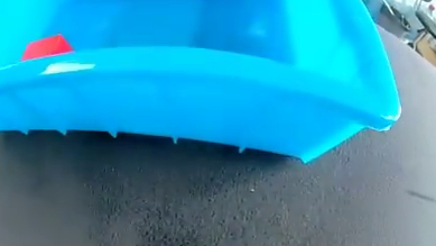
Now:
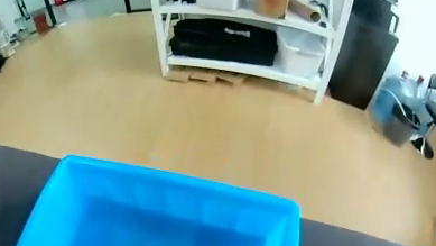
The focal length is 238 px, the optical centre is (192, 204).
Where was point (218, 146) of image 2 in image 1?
hidden
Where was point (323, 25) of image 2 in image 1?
out of view
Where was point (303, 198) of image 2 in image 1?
hidden
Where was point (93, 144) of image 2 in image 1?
hidden
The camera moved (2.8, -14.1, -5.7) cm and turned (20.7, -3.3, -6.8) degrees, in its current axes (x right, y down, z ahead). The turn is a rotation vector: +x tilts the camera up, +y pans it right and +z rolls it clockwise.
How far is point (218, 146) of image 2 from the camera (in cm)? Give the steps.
Match in image 1: hidden, so can't triangulate
Depth: about 118.9 cm
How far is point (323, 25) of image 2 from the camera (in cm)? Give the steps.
Match in image 1: out of view, so can't triangulate
Depth: about 90.8 cm
